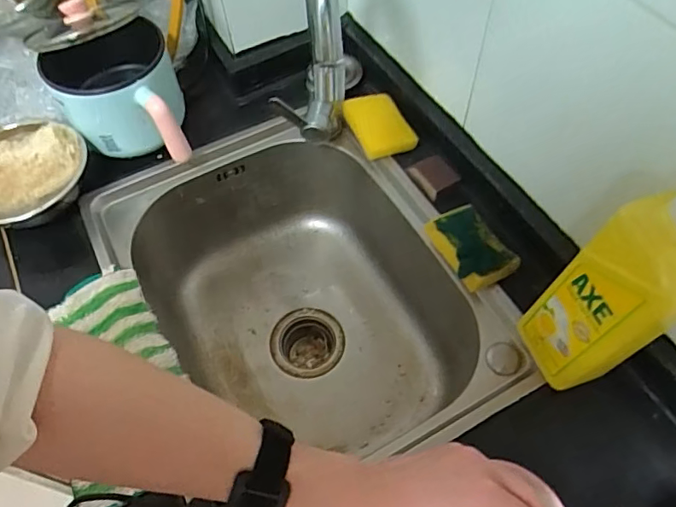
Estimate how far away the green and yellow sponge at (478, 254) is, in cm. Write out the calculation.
Opposite edges: (445, 212), (499, 281)
True span ~ 10.2 cm
Span in the image = sqrt((499 - 445)**2 + (281 - 212)**2) = 88 px
Focal length ~ 530 px
Distance from the camera = focal length * true span / span in the image = 530 * 10.2 / 88 = 61.4 cm
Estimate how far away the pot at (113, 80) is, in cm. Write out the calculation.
Opposite edges: (130, 22), (182, 162)
True span ~ 19.6 cm
Span in the image = sqrt((182 - 130)**2 + (162 - 22)**2) = 149 px
Distance from the camera = focal length * true span / span in the image = 530 * 19.6 / 149 = 69.7 cm
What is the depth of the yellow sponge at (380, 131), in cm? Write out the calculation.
Opposite edges: (360, 96), (395, 155)
True span ~ 9.5 cm
Span in the image = sqrt((395 - 360)**2 + (155 - 96)**2) = 69 px
Distance from the camera = focal length * true span / span in the image = 530 * 9.5 / 69 = 73.0 cm
